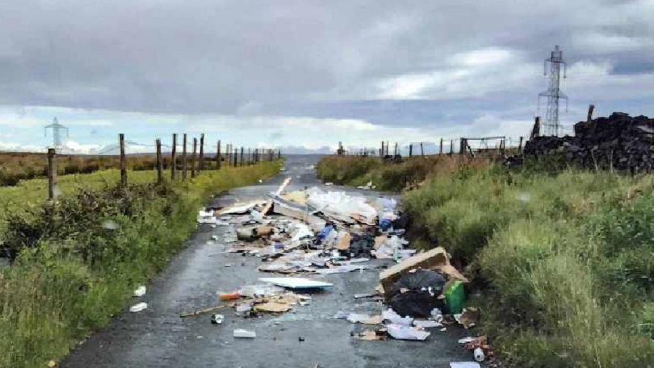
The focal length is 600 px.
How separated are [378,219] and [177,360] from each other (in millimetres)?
9066

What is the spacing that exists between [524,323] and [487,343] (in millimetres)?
450

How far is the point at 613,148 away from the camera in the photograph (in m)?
14.6

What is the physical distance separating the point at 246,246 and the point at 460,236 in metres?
4.81

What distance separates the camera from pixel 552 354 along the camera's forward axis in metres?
4.92

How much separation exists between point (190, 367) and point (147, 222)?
18.3 ft

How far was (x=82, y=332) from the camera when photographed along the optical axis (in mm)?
6288

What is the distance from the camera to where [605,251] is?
6766mm

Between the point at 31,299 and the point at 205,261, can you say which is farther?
the point at 205,261

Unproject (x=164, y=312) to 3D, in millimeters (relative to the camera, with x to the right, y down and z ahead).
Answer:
(-1977, 1564, 7343)

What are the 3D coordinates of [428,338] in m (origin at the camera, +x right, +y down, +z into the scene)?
(1.07, 1.63, 6.39)

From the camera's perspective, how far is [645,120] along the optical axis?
14535mm

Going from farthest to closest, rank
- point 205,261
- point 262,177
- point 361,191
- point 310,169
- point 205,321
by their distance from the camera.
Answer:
1. point 310,169
2. point 262,177
3. point 361,191
4. point 205,261
5. point 205,321

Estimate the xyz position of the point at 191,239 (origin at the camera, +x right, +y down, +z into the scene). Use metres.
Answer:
(-2.91, 1.20, 12.99)

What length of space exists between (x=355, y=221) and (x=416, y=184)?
596 cm

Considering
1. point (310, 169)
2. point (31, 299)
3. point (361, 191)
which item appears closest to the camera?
point (31, 299)

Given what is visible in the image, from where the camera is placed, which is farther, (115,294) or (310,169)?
(310,169)

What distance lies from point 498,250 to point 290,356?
2872 millimetres

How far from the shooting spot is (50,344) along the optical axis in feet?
18.2

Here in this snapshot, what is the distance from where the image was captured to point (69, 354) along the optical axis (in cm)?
574

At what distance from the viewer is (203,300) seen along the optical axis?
7935 millimetres

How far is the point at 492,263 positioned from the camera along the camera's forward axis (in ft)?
23.2

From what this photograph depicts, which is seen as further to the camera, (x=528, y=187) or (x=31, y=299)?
(x=528, y=187)
